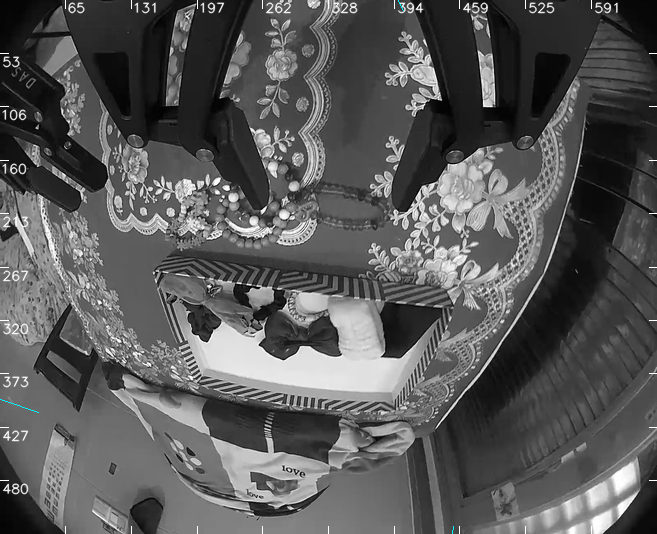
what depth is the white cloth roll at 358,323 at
about 24 cm

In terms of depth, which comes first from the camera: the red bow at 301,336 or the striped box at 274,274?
the striped box

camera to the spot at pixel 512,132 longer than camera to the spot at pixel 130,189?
no

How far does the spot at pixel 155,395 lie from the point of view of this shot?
about 40 cm

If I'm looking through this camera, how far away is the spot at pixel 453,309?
about 24 cm

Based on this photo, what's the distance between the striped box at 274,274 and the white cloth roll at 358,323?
about 10 cm

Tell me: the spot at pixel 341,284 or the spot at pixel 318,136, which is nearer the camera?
the spot at pixel 318,136

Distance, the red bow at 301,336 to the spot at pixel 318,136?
about 22 cm

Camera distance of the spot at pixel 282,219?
about 22 cm

